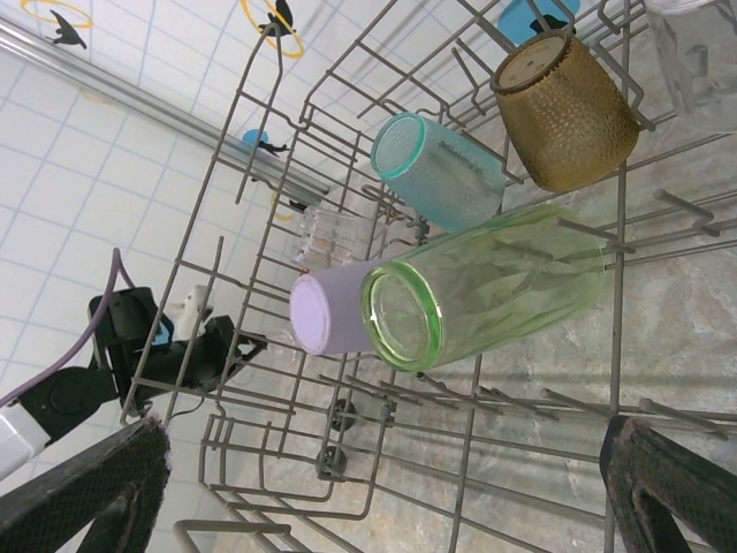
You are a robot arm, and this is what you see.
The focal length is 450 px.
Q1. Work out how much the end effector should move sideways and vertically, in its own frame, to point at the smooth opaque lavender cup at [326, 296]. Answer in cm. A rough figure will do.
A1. The in-plane displacement from the gripper axis to the smooth opaque lavender cup at [326, 296] amounts to 4 cm to the left and 8 cm down.

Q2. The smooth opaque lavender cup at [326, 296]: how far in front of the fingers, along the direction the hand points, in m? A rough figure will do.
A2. Counting only the direction the gripper points, the smooth opaque lavender cup at [326, 296] is ahead of the jaw tips by 0.21 m.

